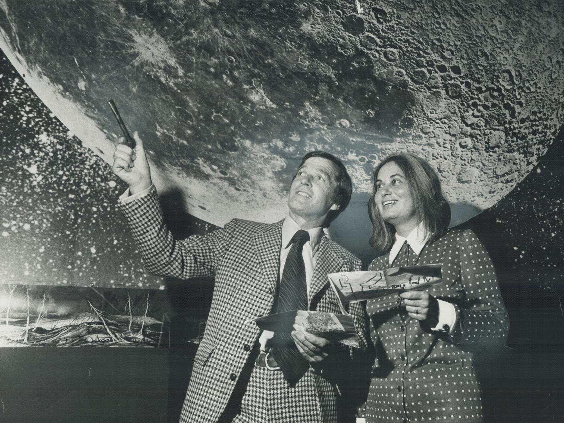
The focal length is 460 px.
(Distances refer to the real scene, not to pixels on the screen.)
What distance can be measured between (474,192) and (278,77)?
108cm

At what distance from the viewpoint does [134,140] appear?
1901 mm

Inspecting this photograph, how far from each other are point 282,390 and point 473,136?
144 cm

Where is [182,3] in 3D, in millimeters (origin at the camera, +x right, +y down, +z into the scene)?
(-451, -940, 2084)

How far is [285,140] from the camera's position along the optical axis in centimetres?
216

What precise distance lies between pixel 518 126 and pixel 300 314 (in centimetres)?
144

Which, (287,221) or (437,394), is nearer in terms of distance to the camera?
(437,394)

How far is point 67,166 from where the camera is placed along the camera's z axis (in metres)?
2.02

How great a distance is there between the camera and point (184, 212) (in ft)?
6.94

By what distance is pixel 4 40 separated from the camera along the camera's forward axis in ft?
6.64

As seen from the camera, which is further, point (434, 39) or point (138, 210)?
point (434, 39)

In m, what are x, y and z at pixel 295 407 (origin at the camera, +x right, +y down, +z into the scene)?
(0.05, 0.72, 1.69)

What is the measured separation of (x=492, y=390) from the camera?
2002 mm

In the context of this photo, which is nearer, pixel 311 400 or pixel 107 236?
pixel 311 400

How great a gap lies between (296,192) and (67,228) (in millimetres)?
1001

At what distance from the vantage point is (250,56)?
211cm

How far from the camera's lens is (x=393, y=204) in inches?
77.7

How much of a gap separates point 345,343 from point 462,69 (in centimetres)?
138

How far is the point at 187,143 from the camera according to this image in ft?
6.95

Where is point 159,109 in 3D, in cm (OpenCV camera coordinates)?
(-56, -46, 209)

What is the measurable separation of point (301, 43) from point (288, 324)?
4.17 ft
